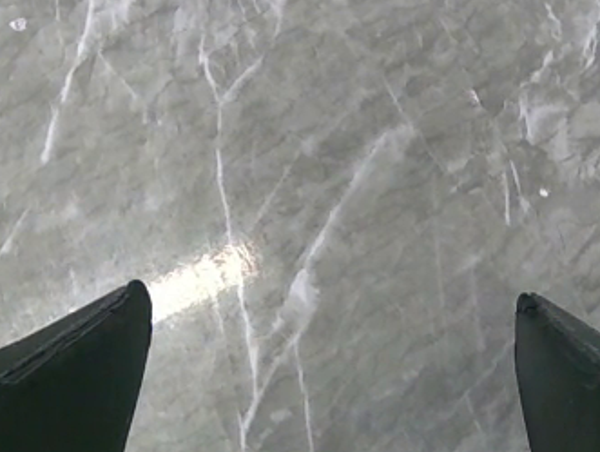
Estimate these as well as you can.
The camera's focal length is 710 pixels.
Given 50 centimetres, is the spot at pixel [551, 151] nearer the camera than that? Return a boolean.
true
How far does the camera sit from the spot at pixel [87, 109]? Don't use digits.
thirty-three centimetres
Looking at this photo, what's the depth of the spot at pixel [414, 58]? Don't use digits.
thirty-three centimetres
